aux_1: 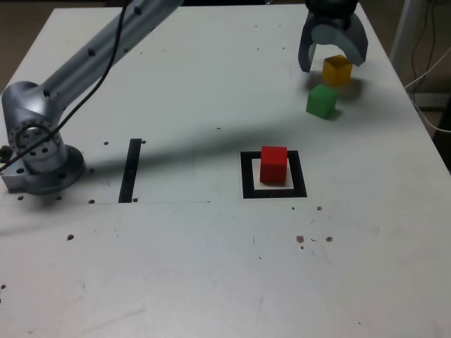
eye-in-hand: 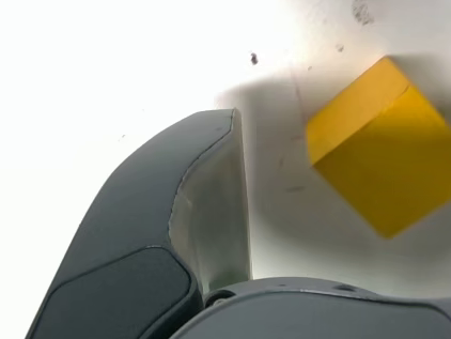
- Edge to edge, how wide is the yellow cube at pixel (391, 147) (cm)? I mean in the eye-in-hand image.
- 5.3 centimetres
